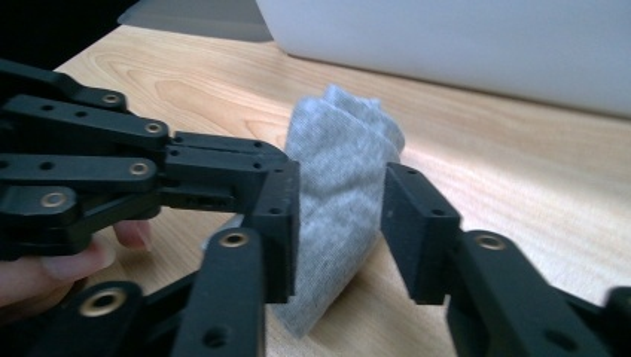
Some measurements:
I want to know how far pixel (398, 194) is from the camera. about 8.1cm
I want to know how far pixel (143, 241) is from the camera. about 14.0cm
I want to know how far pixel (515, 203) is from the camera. about 12.9cm
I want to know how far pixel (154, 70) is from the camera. about 30.0cm
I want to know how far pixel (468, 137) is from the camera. about 15.5cm
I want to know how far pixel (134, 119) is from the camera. about 11.5cm
